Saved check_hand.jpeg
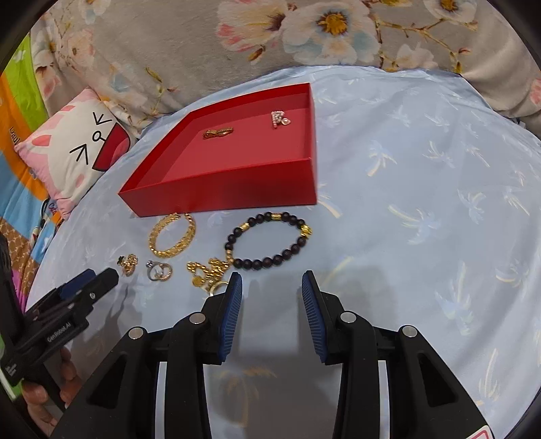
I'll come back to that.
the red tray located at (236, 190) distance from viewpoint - 7 inches
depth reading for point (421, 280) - 5 inches
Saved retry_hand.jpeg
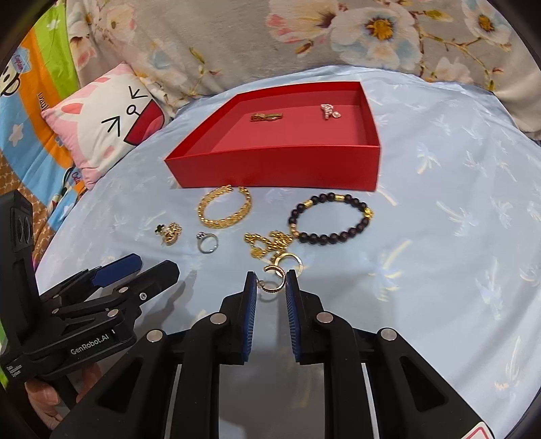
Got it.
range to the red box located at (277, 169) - 8 inches
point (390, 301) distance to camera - 5 inches
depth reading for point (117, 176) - 16 inches
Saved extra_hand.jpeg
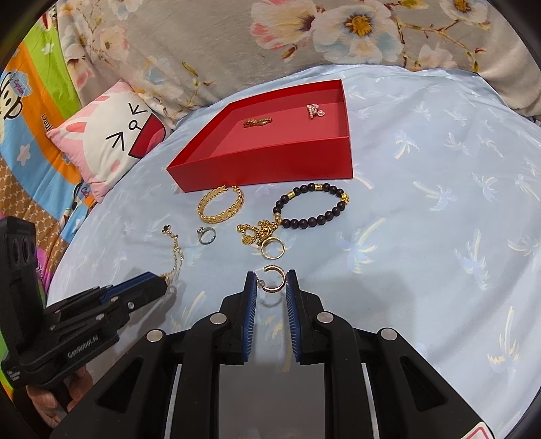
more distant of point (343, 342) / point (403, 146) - Point (403, 146)
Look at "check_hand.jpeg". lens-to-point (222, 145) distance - 12 inches
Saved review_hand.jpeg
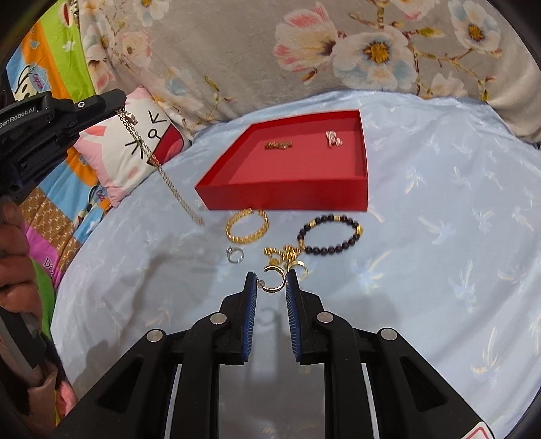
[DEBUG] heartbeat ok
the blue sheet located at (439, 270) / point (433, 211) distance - 3 inches
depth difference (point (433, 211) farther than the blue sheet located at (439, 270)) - 2 inches
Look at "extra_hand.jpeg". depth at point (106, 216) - 15 inches
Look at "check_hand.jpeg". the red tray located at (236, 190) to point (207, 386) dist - 6 inches
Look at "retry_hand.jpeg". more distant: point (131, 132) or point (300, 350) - Point (131, 132)
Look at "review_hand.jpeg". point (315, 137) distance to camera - 16 inches
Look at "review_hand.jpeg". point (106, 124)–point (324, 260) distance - 29 inches
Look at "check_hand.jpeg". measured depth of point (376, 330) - 3 inches
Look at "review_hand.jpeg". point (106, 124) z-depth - 18 inches
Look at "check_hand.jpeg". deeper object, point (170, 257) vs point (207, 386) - Point (170, 257)
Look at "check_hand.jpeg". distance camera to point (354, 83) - 12 inches
